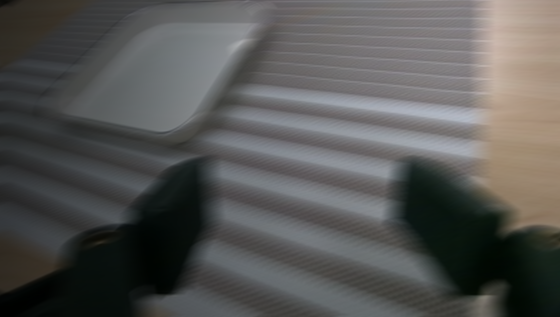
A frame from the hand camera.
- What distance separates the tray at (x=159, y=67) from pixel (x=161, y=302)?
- 195 mm
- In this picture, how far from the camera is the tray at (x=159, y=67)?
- 253 mm
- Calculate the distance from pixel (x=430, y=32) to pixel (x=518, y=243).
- 191 mm
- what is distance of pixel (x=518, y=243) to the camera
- 61 mm
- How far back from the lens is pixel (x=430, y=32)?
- 206 mm
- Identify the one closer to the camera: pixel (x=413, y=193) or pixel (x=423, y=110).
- Pixel (x=413, y=193)
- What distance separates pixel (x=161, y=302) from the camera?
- 137 mm
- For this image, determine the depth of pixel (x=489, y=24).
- 198 mm
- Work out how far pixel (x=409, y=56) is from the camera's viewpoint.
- 196 mm
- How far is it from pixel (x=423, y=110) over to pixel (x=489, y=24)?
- 94 mm
